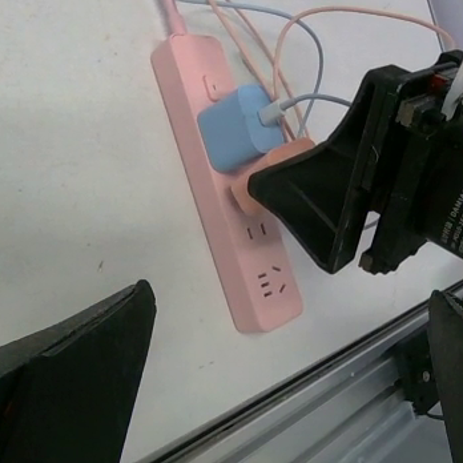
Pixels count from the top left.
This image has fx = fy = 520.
Input: Relative to the blue plug, is the gripper on the right or the left in this photo?
Output: Right.
Input: the spot where the power strip at pixel <189, 61> is: what camera-relative move (left/right, up/down, forward/back) gets the blue plug at pixel <234, 135> there? Roughly is fine.
Output: Left: 1 inch, up: 2 inches, forward: 1 inch.
